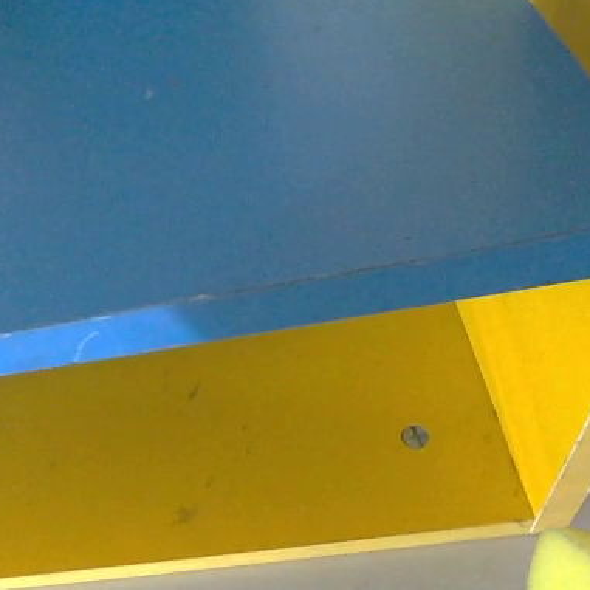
remaining TCP advance to the screw? Answer: Roughly 4.6 inches
What lateral correction lines the TCP up with the screw? Answer: Right by 2.7 inches
